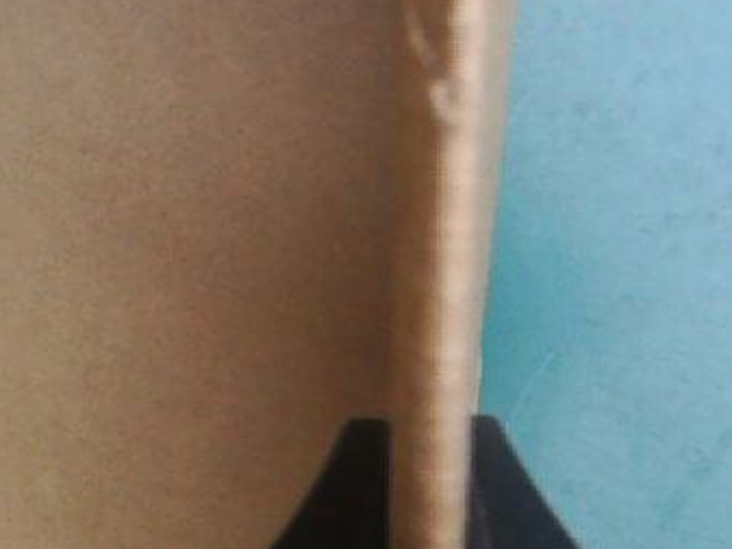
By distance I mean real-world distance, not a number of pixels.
> Distance, point <720, 16> to point <513, 152>? No need to be exact.
My estimate is 2 in.
> Distance, point <470, 495> to point <661, 463>? No need to be exact.
My estimate is 6 in.
> Distance, point <220, 74> to point <72, 107>? No need to be exact.
My estimate is 1 in.
> Depth reading at point <220, 74>? No need to be exact.
That's 7 in.
> Can you tell how far point <61, 172> is from the camera? No need to be exact.
Its depth is about 7 in.
> As seen in the photo, which lies farther from the camera: point <72, 107> or point <720, 16>?
Point <720, 16> is farther.
